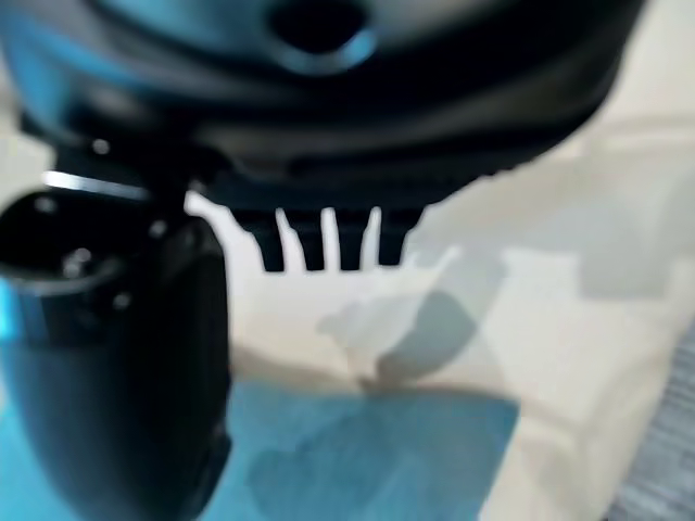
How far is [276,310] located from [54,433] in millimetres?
291

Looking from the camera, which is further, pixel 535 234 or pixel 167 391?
pixel 535 234

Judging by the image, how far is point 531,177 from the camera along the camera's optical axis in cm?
23.9

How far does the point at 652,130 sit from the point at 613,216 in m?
0.06

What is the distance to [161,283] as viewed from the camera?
0.07m

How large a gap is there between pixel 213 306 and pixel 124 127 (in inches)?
1.77

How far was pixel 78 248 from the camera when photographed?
0.06 meters

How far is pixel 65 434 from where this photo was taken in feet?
0.22

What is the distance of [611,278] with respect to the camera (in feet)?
0.70

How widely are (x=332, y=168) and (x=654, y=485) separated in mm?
309

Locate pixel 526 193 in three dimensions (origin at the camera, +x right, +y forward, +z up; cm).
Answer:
(13.1, 23.9, 5.6)

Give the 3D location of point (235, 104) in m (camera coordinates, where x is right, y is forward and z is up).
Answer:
(-0.016, 0.048, 0.024)

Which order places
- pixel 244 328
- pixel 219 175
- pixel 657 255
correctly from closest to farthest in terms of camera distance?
pixel 219 175
pixel 657 255
pixel 244 328

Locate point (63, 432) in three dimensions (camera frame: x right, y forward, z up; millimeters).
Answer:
(-58, 66, -33)

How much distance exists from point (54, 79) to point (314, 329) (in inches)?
11.55

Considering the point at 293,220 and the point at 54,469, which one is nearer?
the point at 54,469

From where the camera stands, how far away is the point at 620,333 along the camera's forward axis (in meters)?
0.21

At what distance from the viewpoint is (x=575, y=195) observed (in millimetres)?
224

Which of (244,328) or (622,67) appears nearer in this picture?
(622,67)

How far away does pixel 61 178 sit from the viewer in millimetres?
61

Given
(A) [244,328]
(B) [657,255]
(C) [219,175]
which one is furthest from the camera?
(A) [244,328]

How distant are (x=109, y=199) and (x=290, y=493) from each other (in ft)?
0.69

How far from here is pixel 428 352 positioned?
0.859 feet
